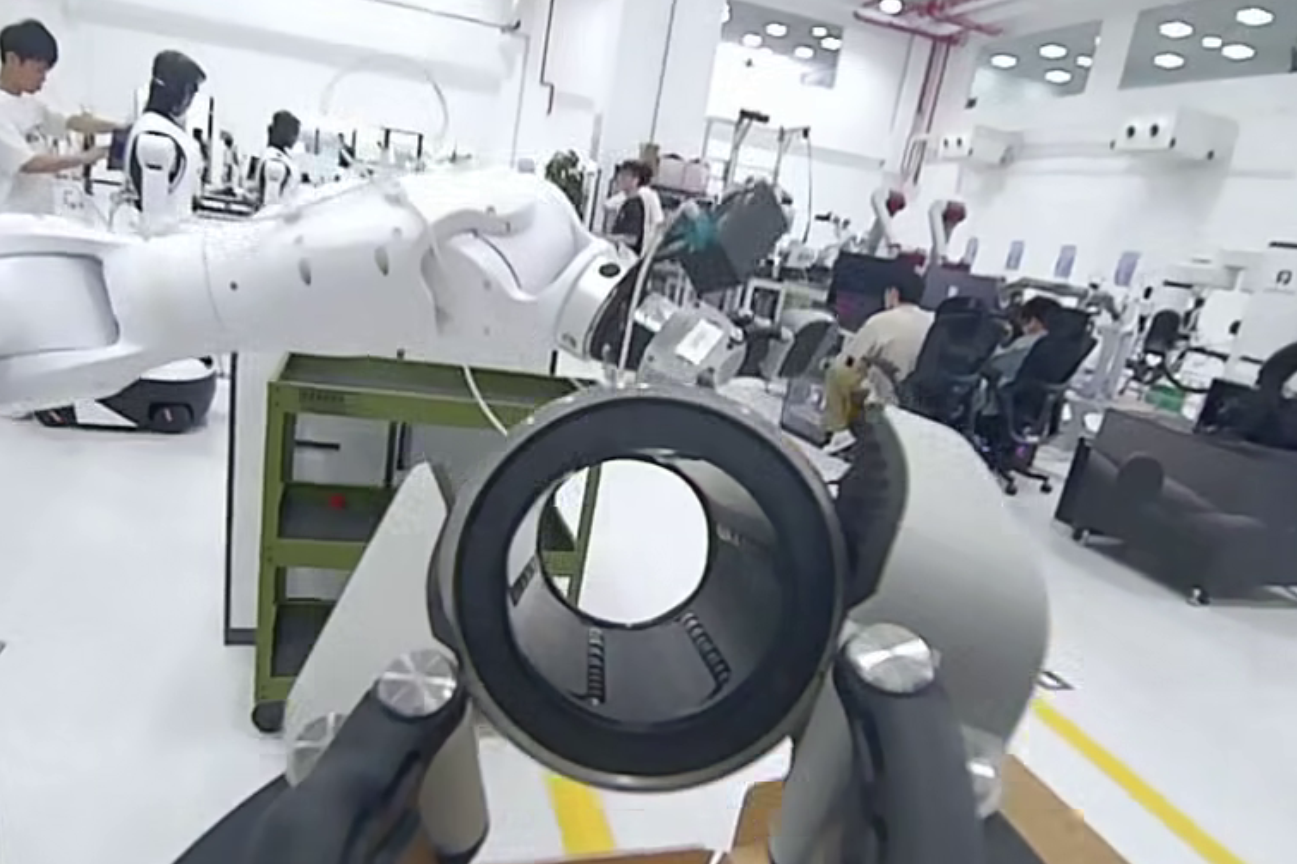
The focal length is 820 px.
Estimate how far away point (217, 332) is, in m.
0.531
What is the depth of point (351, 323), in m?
0.546
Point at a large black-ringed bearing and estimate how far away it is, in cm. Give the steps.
Pixel: (595, 730)
Edge pixels: (514, 741), (778, 442)
Span in the image = √((778 − 514)² + (741 − 442)²) = 399 px
Real span ≈ 5.0 cm
Distance from the camera = focal length × real span ÷ span in the image = 820 × 5.0 ÷ 399 = 10.3 cm
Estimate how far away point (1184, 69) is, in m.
5.338
